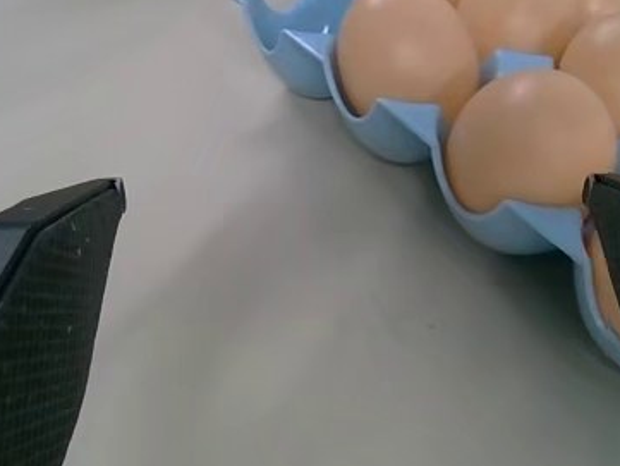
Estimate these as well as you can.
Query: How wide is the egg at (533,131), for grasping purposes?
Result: I'd estimate 4.1 cm.
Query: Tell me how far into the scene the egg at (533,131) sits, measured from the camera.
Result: 16.2 cm, roughly.
